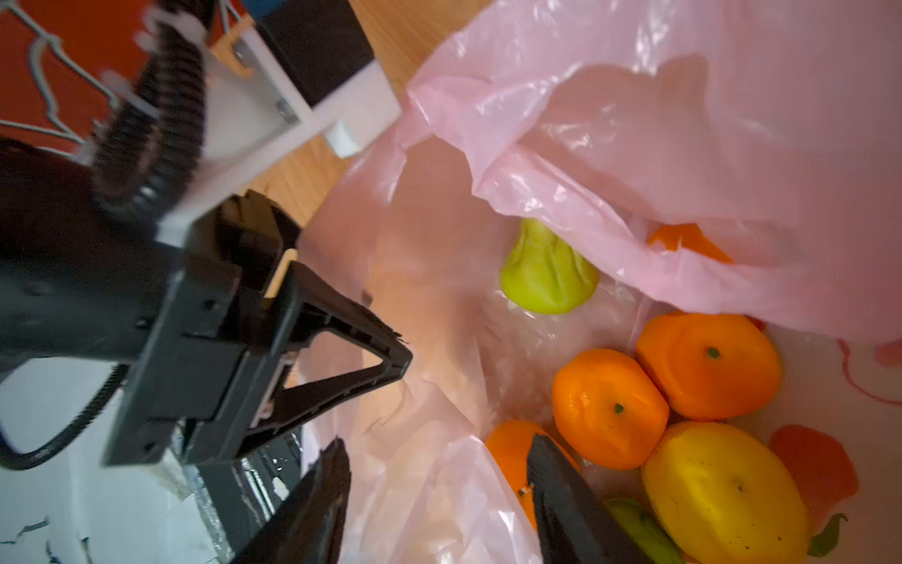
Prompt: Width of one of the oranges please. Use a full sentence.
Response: The real width of one of the oranges is roughly 6.3 centimeters.

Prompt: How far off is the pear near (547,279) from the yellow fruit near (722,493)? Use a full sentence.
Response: The real-world distance between the yellow fruit and the pear is approximately 13.7 centimeters.

